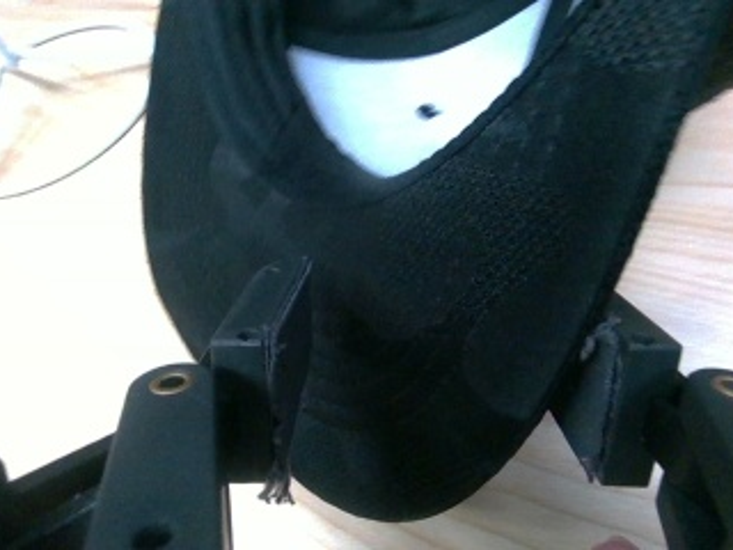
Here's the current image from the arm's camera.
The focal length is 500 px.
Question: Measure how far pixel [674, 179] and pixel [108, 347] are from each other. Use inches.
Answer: Roughly 8.4 inches in a straight line.

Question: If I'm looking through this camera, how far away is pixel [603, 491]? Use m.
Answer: 0.132 meters, roughly.

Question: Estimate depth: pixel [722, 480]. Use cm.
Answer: The camera is 5.5 centimeters from pixel [722, 480].

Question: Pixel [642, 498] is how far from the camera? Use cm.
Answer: Its depth is about 13.0 centimeters.

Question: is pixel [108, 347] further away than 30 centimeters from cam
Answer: No

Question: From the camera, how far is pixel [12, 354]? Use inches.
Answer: It's roughly 7.5 inches from the lens.

